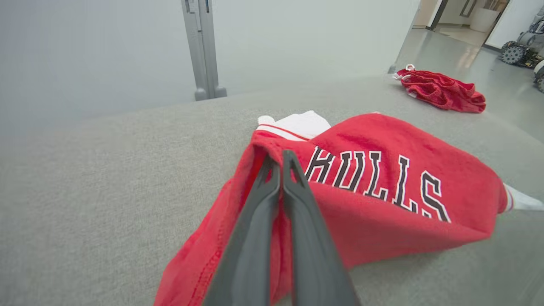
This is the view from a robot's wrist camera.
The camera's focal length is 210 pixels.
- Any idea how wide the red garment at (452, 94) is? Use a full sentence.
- For the red garment at (452, 94), the width is 2.7 in.
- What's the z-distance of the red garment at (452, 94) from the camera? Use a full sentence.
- The depth at the red garment at (452, 94) is 17.1 in.
